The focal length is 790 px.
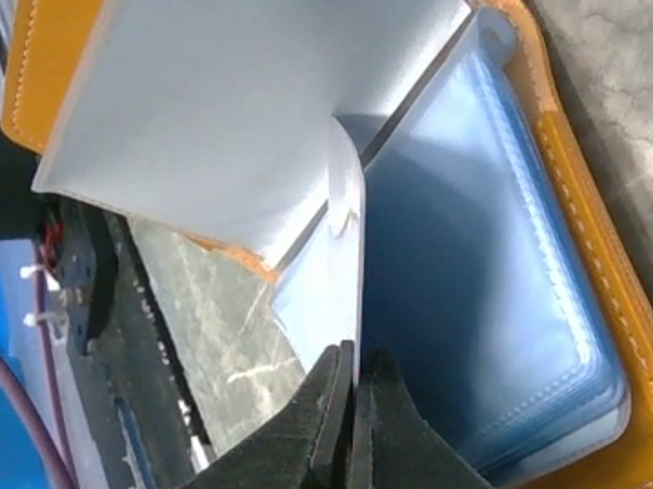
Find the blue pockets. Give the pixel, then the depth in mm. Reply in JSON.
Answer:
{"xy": [481, 289], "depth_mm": 126}

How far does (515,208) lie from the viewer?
11.9cm

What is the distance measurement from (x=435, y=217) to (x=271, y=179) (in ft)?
0.149

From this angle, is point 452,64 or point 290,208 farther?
point 290,208

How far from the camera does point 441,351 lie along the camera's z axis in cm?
13.3

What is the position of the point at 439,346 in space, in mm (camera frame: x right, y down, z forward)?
(19, 17, 133)

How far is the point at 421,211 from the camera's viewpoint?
139 millimetres

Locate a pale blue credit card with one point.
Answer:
[333,271]

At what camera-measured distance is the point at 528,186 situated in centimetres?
11.7

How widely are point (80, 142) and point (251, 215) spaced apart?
40 mm

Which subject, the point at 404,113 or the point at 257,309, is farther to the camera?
the point at 257,309

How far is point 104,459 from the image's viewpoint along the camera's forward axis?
0.395 m

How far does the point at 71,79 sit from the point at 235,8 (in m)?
0.041

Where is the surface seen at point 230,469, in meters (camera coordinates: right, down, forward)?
(-0.010, 0.025, 0.088)

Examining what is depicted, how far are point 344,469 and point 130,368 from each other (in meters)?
0.280

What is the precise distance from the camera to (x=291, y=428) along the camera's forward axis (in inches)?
3.96

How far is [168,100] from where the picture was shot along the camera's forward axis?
14.7 centimetres

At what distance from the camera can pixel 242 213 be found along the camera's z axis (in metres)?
0.178
